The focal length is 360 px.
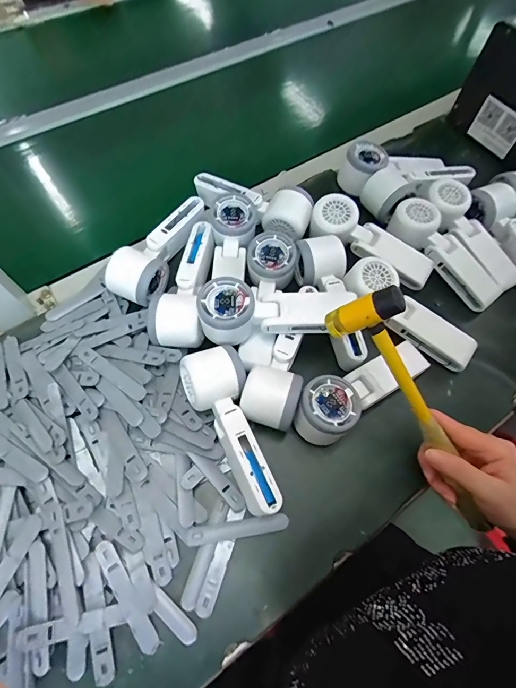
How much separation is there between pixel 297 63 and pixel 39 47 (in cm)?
70.1

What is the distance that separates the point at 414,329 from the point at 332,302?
0.105 meters

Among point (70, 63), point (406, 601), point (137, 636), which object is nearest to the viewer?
point (406, 601)

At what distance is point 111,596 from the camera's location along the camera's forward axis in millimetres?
309

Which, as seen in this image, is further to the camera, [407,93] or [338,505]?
[407,93]

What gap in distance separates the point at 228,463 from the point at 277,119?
45.54 inches

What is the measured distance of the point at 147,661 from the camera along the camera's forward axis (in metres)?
0.296

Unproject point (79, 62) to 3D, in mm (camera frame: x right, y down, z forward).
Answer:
(-505, -799, 1022)

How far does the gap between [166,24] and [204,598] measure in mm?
1365

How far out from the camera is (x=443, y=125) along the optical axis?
0.603 meters

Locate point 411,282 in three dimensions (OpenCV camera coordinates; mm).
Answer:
(194, -78, 456)

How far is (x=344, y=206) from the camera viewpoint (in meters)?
0.456

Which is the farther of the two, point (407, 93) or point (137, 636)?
point (407, 93)

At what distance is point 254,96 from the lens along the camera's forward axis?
1160mm

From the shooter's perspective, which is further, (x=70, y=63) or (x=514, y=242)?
(x=70, y=63)

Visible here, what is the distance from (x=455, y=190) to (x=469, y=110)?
22.2 cm

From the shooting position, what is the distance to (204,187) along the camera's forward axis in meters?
0.495

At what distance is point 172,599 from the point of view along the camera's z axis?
1.031ft

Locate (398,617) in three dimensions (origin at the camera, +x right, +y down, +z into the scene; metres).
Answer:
(0.095, 0.186, 0.245)

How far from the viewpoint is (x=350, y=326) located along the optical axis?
0.296m

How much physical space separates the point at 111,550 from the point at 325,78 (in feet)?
3.403

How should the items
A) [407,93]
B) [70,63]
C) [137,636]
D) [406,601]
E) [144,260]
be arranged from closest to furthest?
[406,601]
[137,636]
[144,260]
[407,93]
[70,63]

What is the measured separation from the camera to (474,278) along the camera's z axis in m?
0.450
